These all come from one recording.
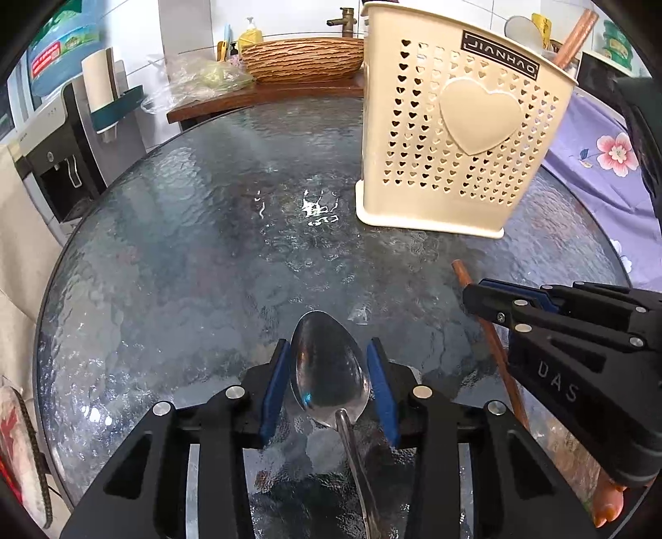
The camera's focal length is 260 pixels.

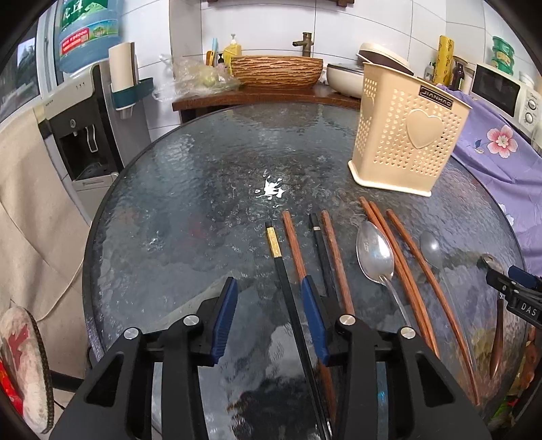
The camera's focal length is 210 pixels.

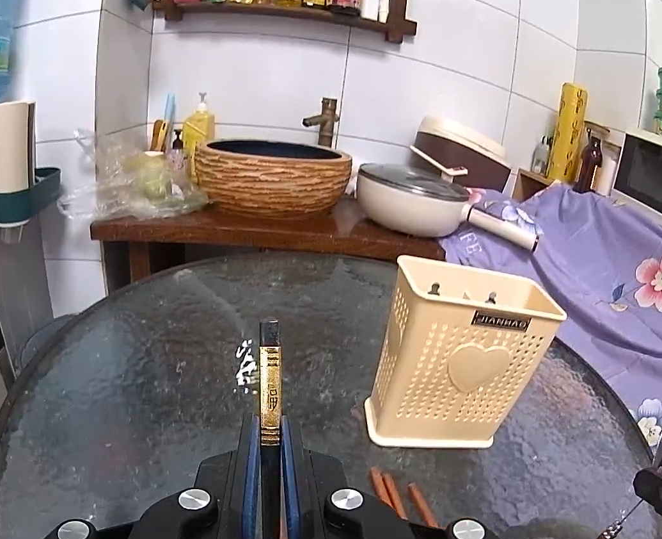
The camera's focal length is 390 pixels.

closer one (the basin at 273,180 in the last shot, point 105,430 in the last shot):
point 105,430 in the last shot
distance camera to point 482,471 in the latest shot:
31.6 cm
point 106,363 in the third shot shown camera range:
36.0 cm
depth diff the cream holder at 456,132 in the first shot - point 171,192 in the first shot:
-10.8 cm
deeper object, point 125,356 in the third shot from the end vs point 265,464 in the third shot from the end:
point 125,356 in the third shot from the end
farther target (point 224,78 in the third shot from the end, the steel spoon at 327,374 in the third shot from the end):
point 224,78 in the third shot from the end
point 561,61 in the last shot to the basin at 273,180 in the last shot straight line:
125.7 cm
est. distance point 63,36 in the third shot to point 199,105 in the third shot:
48.5 cm
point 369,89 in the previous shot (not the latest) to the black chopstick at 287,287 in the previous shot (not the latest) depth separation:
2.6 cm
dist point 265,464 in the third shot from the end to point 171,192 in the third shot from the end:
27.1 cm
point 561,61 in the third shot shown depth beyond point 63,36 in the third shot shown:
57.3 cm
